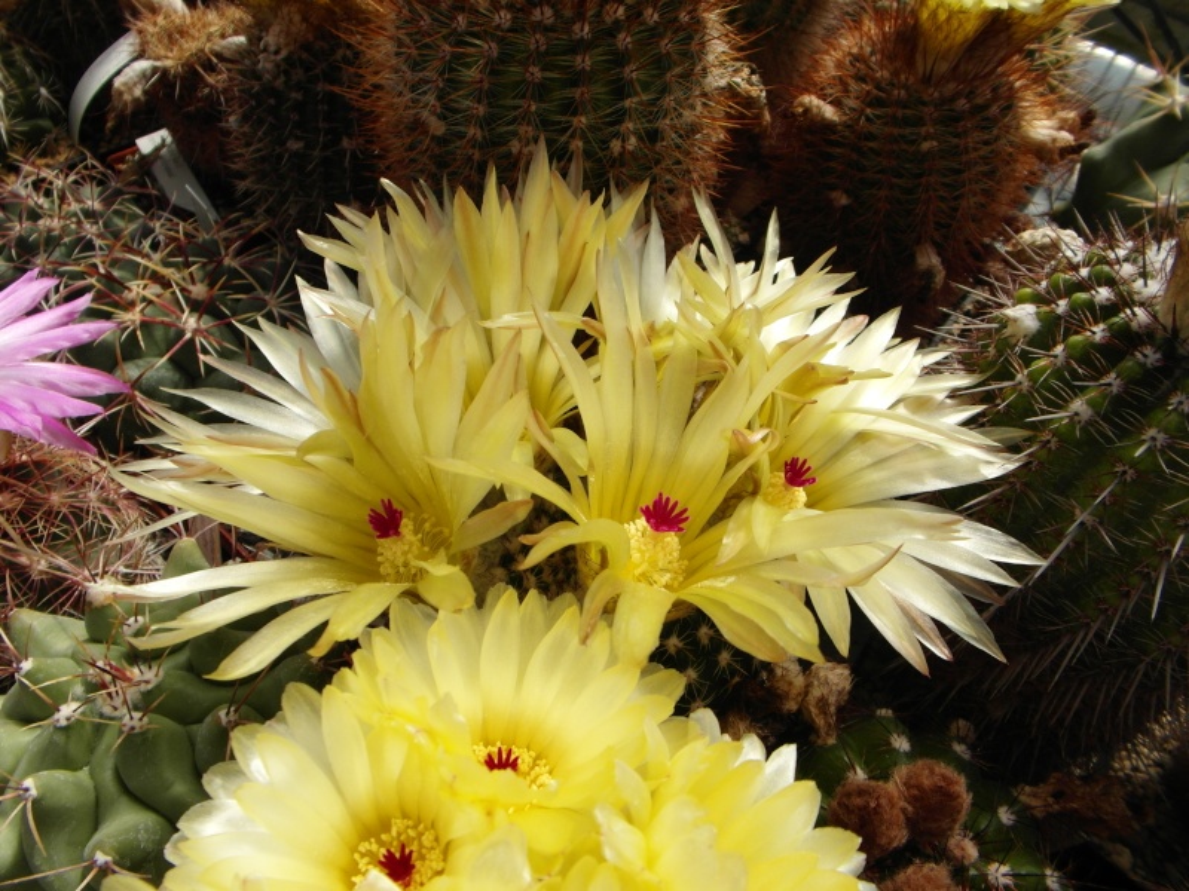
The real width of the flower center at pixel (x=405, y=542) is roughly 1 centimeter.
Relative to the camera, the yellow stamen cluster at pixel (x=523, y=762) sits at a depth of 17 centimeters.
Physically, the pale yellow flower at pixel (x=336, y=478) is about 6 centimeters in length.
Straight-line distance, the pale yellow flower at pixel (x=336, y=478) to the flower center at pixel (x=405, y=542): 1 centimeter.
